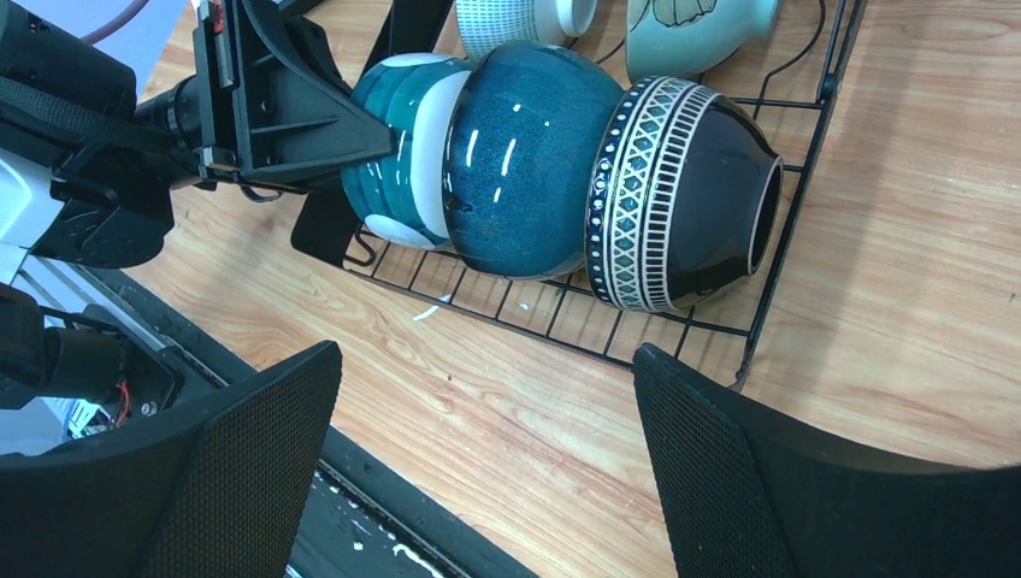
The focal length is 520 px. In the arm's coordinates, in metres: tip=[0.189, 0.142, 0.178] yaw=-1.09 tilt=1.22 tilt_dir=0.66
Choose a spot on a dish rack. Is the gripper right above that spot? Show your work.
Dish rack: at (550, 310)
Spot straight below the gripper: (622, 404)
Offset right in the picture ≈ -0.041 m
Offset up in the picture ≈ 0.060 m
Picture right, in the arm's axes = (cos(yaw), sin(yaw)) = (cos(-1.09), sin(-1.09)) = (0.462, -0.887)
Picture up, in the arm's axes = (-sin(yaw), cos(yaw)) = (0.887, 0.462)
Move = offset right × picture right + offset up × picture up = -0.041 × (0.462, -0.887) + 0.060 × (0.887, 0.462) = (0.034, 0.064) m
New position = tip + move = (0.189, 0.142) + (0.034, 0.064) = (0.223, 0.206) m
Distance to move = √(0.034² + 0.064²) = 0.072 m
Lined up (within 0.02 m)? 0.072 ≥ 0.02, so no
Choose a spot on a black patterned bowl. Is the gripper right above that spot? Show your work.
Black patterned bowl: at (689, 167)
Spot straight below the gripper: (622, 404)
Offset right in the picture ≈ 0.057 m
Offset up in the picture ≈ 0.076 m
Picture right, in the arm's axes = (cos(yaw), sin(yaw)) = (cos(-1.09), sin(-1.09)) = (0.462, -0.887)
Picture up, in the arm's axes = (-sin(yaw), cos(yaw)) = (0.887, 0.462)
Move = offset right × picture right + offset up × picture up = 0.057 × (0.462, -0.887) + 0.076 × (0.887, 0.462) = (0.094, -0.015) m
New position = tip + move = (0.189, 0.142) + (0.094, -0.015) = (0.283, 0.127) m
Distance to move = √(0.094² + (-0.015)²) = 0.095 m
Lined up (within 0.02 m)? 0.095 ≥ 0.02, so no
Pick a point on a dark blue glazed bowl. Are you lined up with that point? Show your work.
Dark blue glazed bowl: at (537, 102)
Spot straight below the gripper: (622, 404)
Offset right in the picture ≈ 0.003 m
Offset up in the picture ≈ 0.110 m
Picture right, in the arm's axes = (cos(yaw), sin(yaw)) = (cos(-1.09), sin(-1.09)) = (0.462, -0.887)
Picture up, in the arm's axes = (-sin(yaw), cos(yaw)) = (0.887, 0.462)
Move = offset right × picture right + offset up × picture up = 0.003 × (0.462, -0.887) + 0.110 × (0.887, 0.462) = (0.099, 0.048) m
New position = tip + move = (0.189, 0.142) + (0.099, 0.048) = (0.288, 0.190) m
Distance to move = √(0.099² + 0.048²) = 0.110 m
Lined up (within 0.02 m)? 0.110 ≥ 0.02, so no
